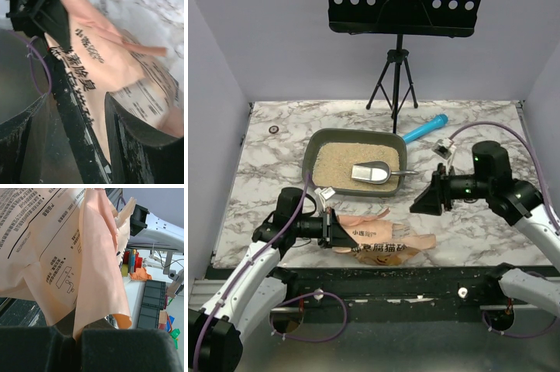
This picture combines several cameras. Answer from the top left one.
Is the bag at (117, 65) within a radius of 0.083 m around the gripper fingertips?
A. No B. Yes
-> A. No
